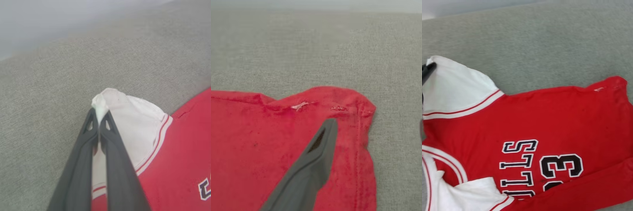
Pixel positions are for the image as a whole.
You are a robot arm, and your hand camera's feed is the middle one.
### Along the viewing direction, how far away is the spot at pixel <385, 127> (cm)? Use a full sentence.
The image puts the spot at pixel <385, 127> at a depth of 20.5 centimeters.

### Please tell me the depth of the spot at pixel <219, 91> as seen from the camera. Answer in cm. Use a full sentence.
The image puts the spot at pixel <219, 91> at a depth of 26.6 centimeters.

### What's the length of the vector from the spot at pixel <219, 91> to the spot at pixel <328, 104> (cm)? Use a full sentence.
The distance from the spot at pixel <219, 91> to the spot at pixel <328, 104> is 13.3 centimeters.

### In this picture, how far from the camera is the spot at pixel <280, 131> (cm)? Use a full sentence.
From where the picture was taken, the spot at pixel <280, 131> is about 21.7 centimeters away.

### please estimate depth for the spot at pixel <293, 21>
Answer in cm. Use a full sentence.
The estimated depth of the spot at pixel <293, 21> from the camera is 36.7 centimeters.

